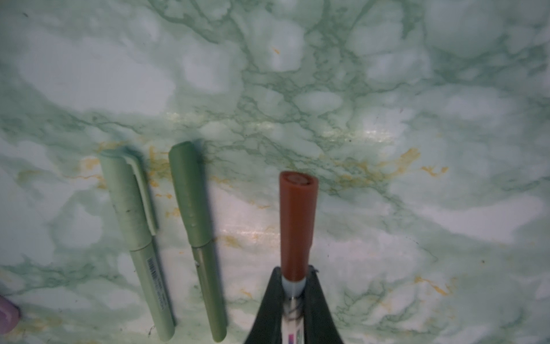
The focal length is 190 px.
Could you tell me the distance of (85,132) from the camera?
0.121 m

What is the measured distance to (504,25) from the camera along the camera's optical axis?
7.6 centimetres

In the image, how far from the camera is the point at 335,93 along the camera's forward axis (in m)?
0.095

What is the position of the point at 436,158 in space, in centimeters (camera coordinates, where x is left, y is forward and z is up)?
(-8.8, 9.7, 0.7)

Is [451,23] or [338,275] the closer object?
[451,23]

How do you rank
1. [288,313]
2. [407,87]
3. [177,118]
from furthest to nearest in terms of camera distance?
[177,118] > [407,87] > [288,313]

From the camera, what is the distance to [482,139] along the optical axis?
0.091 meters

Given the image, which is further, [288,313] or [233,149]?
[233,149]

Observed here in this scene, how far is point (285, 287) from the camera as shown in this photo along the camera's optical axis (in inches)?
3.07

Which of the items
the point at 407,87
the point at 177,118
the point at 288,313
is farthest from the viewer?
the point at 177,118

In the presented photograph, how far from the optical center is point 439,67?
85 millimetres

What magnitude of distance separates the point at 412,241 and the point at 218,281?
0.430 feet

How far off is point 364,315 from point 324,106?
13.9 centimetres

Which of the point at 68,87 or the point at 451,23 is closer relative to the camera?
the point at 451,23

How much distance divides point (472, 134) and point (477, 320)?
12.6 centimetres

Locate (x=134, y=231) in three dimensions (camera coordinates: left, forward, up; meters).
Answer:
(0.084, 0.124, -0.033)

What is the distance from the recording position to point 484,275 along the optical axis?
0.114 meters

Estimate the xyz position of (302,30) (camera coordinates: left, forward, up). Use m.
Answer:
(-0.013, 0.089, 0.063)

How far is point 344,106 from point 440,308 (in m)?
0.147

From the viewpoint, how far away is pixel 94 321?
0.562 feet

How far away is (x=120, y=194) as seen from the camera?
0.116 metres

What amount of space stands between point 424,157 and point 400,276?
7.6cm
